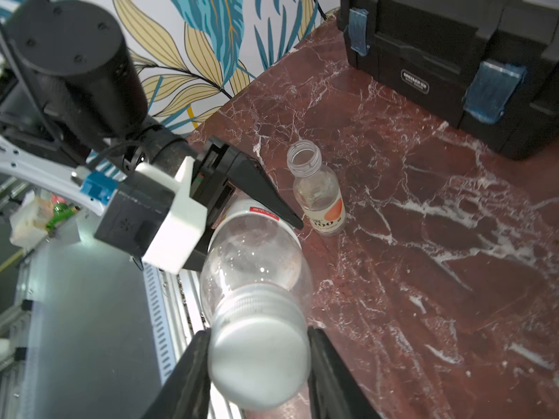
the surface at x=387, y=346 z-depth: 0.347 metres
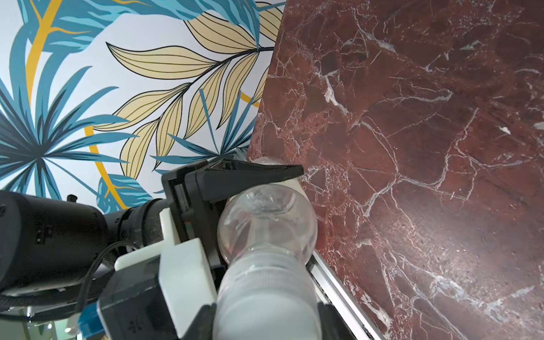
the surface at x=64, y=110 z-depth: 0.496 metres
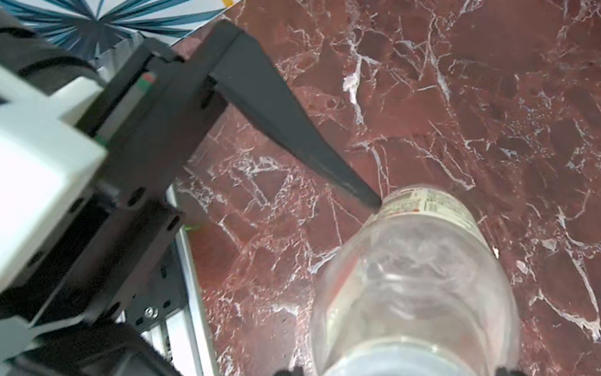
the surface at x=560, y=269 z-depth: 0.385 metres
